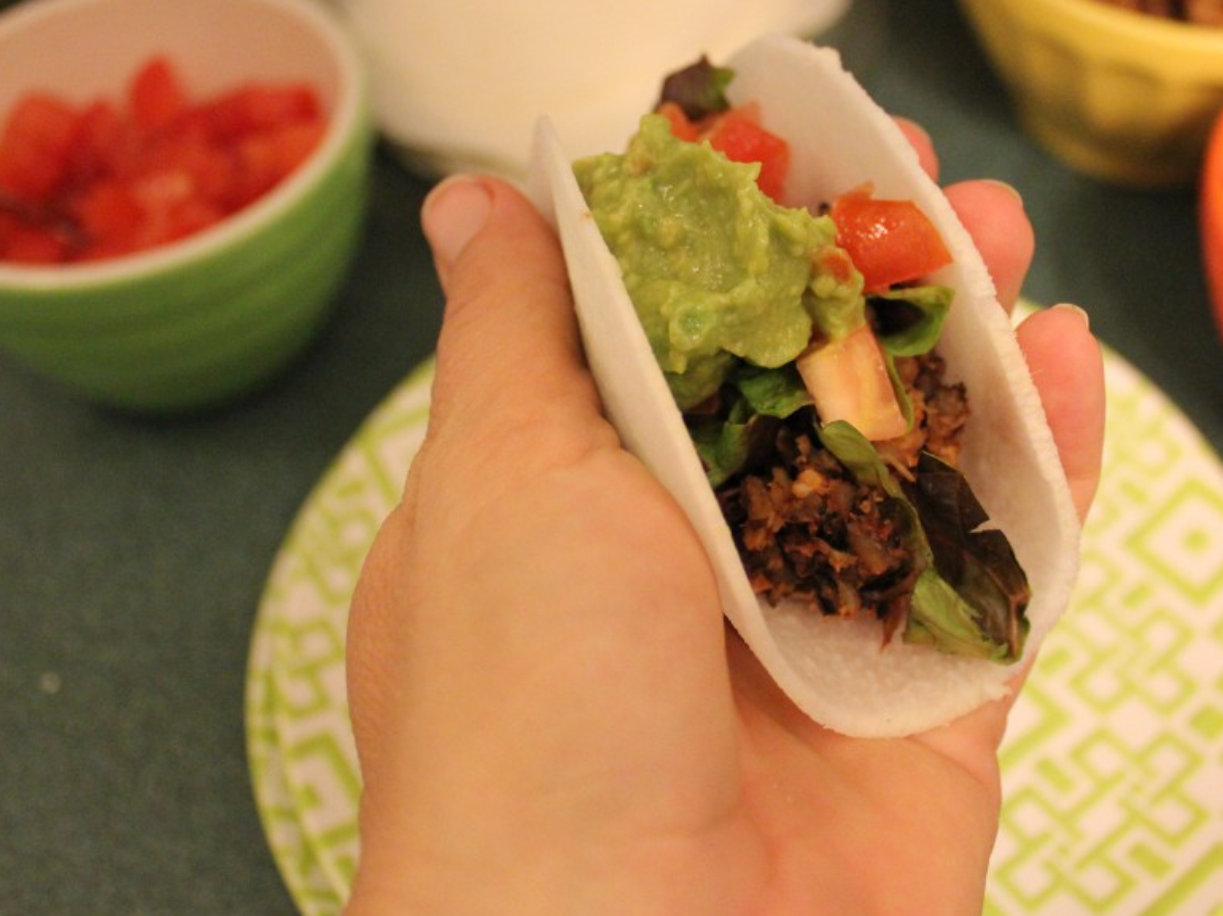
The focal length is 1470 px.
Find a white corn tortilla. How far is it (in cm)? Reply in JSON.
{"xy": [967, 349], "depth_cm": 25.0}
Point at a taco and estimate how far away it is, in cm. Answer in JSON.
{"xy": [821, 388], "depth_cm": 24.4}
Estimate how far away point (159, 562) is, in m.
0.354
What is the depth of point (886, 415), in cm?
24.4
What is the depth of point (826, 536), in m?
0.246
